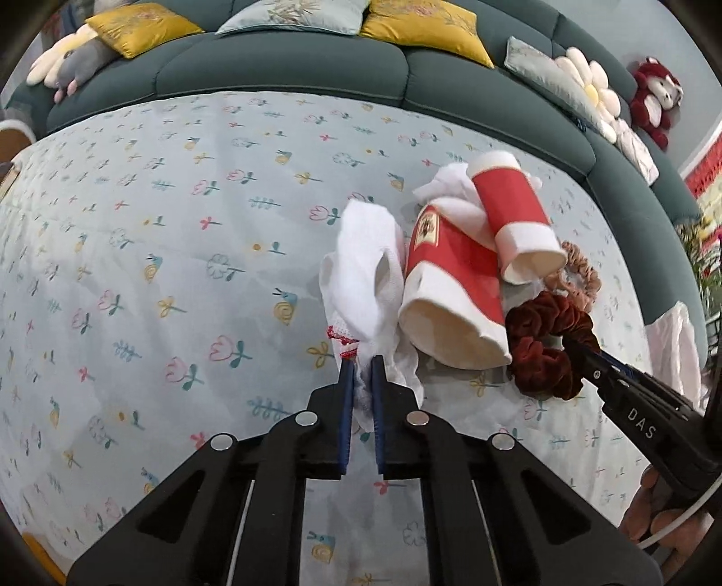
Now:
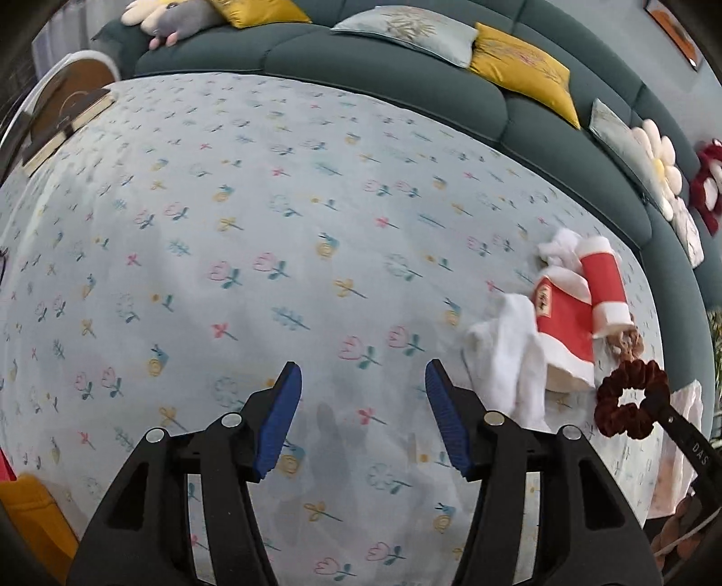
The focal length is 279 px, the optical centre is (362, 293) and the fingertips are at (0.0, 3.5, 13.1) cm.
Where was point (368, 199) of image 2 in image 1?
[195, 202]
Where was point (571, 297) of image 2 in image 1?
[458, 230]
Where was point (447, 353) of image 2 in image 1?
[278, 357]
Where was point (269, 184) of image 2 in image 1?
[112, 220]
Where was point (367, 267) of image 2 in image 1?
[188, 278]
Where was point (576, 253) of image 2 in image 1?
[466, 178]
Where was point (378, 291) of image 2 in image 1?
[198, 301]
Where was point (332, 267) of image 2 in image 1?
[158, 287]
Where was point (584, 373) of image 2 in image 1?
[493, 331]
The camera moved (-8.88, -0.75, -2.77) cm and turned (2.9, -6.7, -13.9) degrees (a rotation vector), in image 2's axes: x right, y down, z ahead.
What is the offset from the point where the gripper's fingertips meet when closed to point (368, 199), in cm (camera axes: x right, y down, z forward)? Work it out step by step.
In image 1: (195, 202)
Lens distortion: too large to triangulate
Depth ≈ 21.6 cm
Right of the camera ≈ 0.5 cm
Down from the camera ≈ -7.6 cm
Offset = (right, down, depth) - fingertips = (0.5, -7.6, 21.6) - (0.0, 3.5, 13.1) = (0.5, -11.1, 8.5) cm
Between the fingers? no
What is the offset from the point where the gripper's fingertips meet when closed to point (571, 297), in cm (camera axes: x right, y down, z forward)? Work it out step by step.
In image 1: (458, 230)
Lens distortion: too large to triangulate
Depth ≈ 17.1 cm
Right of the camera ≈ 16.2 cm
Down from the camera ≈ 0.3 cm
Offset = (right, down, depth) - fingertips = (16.2, 0.3, 17.1) - (0.0, 3.5, 13.1) = (16.2, -3.2, 4.0) cm
Between the fingers? no
